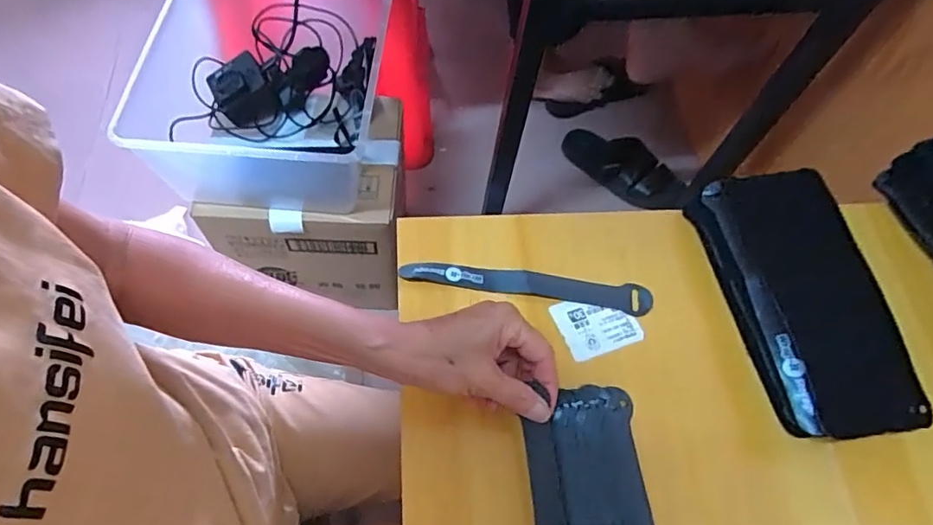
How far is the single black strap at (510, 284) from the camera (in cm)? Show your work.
Edge pixels: (402, 265), (653, 305)
Physical span ≈ 20.3 cm
Span in pixels = √((653 - 402)² + (305 - 265)²) = 254 px
Focal length ≈ 530 px
Distance = focal length · physical span / span in pixels = 530 · 20.3 / 254 = 42.4 cm
